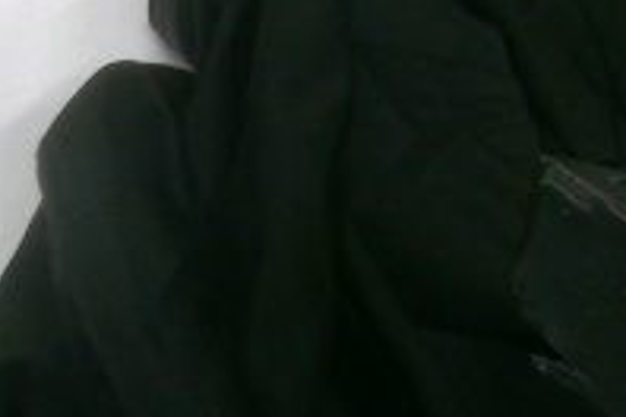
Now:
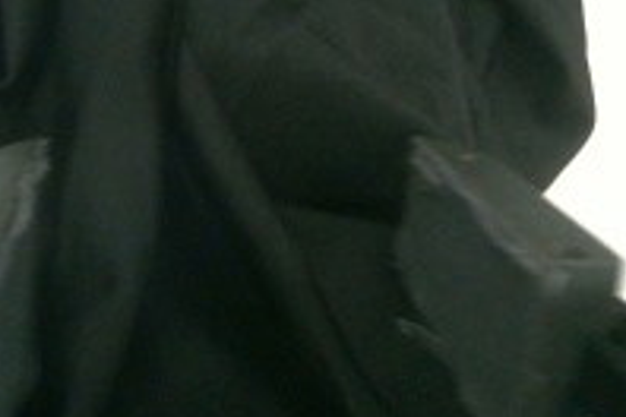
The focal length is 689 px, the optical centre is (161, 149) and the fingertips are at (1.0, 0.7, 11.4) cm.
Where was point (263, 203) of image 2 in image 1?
[409, 327]
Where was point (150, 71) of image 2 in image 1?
[323, 221]
